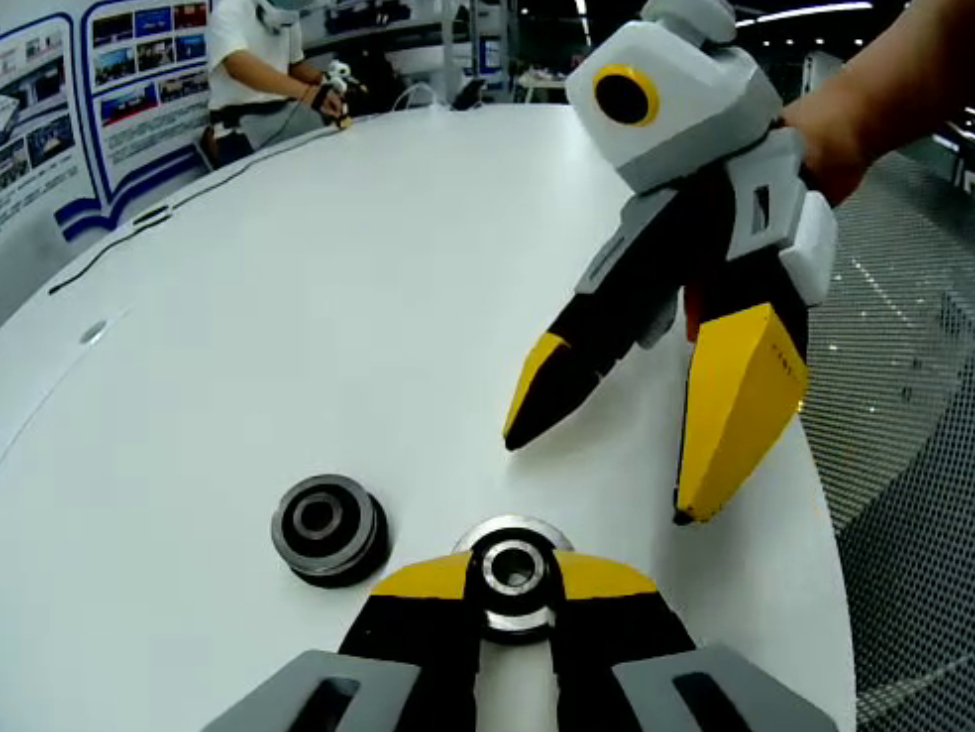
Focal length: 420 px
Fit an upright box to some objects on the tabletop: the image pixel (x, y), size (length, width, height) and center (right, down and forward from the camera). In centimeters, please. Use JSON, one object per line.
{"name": "black metal pulley", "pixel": [329, 530], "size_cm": [4.0, 4.0, 2.1], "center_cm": [-5.7, 6.3, 13.8]}

